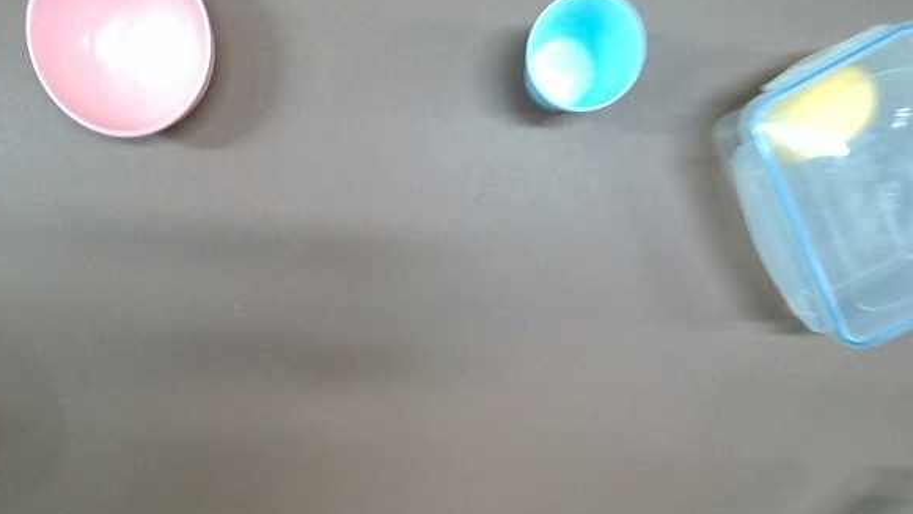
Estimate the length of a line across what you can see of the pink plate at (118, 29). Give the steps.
Real size ≈ 13.9 cm
Edges: (27, 39), (212, 39)
Size in pixels = 212 - 27 = 185 px
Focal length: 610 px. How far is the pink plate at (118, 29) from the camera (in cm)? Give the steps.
Depth = focal length × real size / size in pixels = 610 × 13.9 / 185 = 45.8 cm
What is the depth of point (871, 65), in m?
0.409
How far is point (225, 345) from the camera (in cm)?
53.9
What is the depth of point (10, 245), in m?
0.529
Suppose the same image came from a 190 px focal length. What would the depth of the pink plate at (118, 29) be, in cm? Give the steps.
Depth = focal length × real size / size in pixels = 190 × 13.9 / 185 = 14.3 cm
